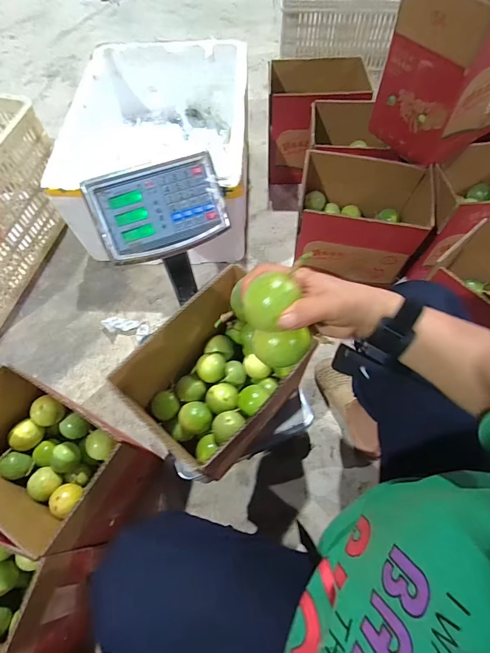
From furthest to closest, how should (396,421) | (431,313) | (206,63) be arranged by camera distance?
(206,63) → (396,421) → (431,313)

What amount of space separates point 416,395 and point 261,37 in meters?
1.864

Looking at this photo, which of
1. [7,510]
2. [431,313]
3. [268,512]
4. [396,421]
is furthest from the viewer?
[268,512]

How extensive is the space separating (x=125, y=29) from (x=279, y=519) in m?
2.211

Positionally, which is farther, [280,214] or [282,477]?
[280,214]

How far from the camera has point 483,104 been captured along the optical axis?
0.697 m

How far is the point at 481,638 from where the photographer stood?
16.9 centimetres

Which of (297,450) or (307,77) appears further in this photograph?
(307,77)

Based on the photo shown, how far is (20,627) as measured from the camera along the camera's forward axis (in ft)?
1.427

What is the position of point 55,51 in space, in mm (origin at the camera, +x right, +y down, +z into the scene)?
(-898, -1305, 1634)

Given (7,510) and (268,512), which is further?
(268,512)

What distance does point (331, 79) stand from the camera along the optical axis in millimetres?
1081

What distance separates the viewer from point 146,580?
389 millimetres

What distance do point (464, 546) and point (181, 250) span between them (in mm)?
615

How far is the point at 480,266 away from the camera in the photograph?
0.810m

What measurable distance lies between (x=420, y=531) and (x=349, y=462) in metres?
0.567

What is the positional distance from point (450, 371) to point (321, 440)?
0.519 meters

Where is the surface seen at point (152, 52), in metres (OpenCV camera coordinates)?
(-0.280, -0.825, 1.040)

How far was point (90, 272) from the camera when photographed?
3.379 ft

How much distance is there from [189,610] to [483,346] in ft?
1.337

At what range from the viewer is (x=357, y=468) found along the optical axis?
0.764 m

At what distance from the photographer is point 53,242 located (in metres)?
1.088

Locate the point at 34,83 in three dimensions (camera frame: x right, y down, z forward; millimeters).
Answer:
(-922, -1065, 1514)
